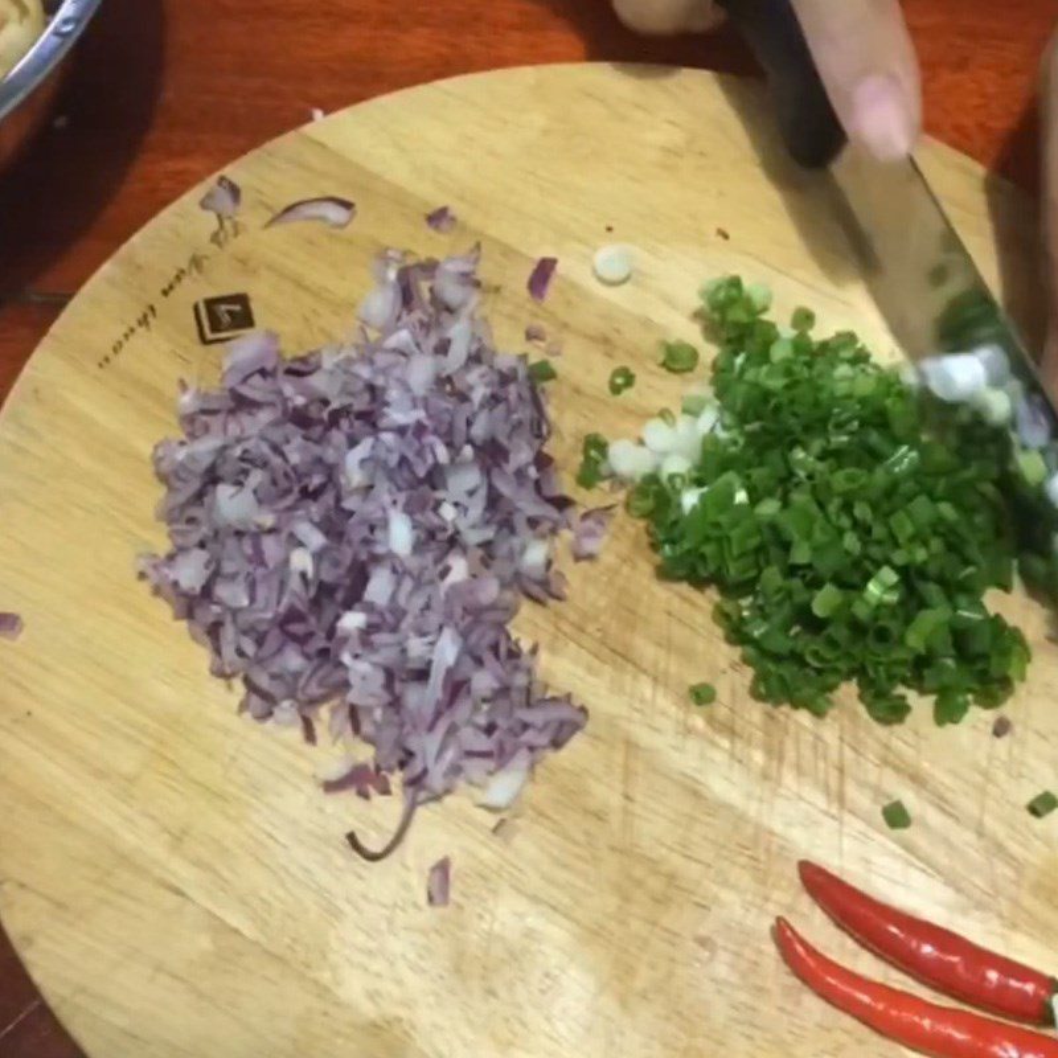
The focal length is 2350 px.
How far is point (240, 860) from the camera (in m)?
0.56
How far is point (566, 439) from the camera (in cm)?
61.9
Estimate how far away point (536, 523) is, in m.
0.60
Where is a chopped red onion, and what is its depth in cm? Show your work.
Pixel: (374, 537)
Edge pixels: (380, 262), (427, 796)
Size in pixels = √((427 − 380)² + (796 − 262)²) = 536 px
True size ≈ 13.5 cm
Distance from the camera = focal length × true size ÷ size in pixels = 2350 × 13.5 ÷ 536 = 59.2 cm
